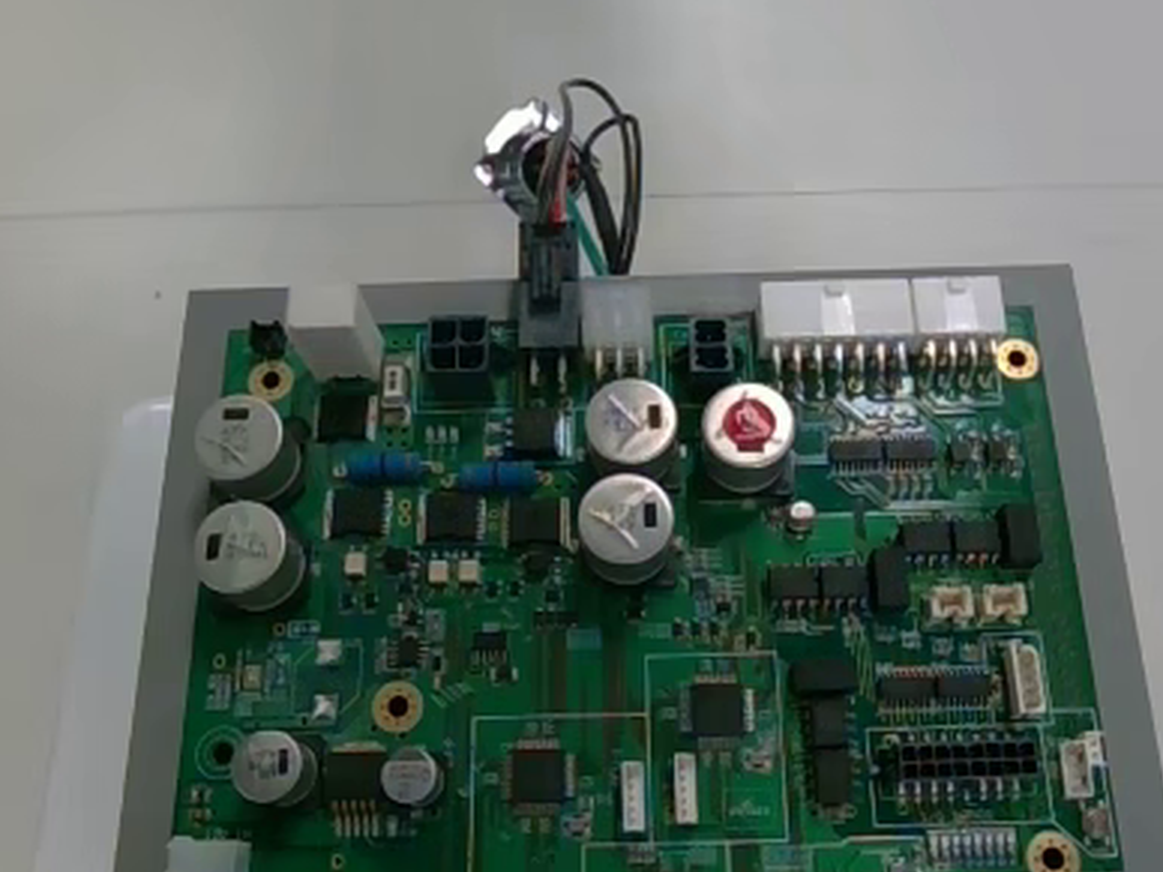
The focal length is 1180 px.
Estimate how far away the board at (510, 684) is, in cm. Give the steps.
True span ≈ 17.2 cm
Edges: (190, 696), (1089, 665)
Span in the image = √((1089 − 190)² + (696 − 665)²) = 900 px
Depth = focal length × true span ÷ span in the image = 1180 × 17.2 ÷ 900 = 22.6 cm
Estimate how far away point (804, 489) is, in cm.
23.9
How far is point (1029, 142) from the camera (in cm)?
44.2
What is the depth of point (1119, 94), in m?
0.451
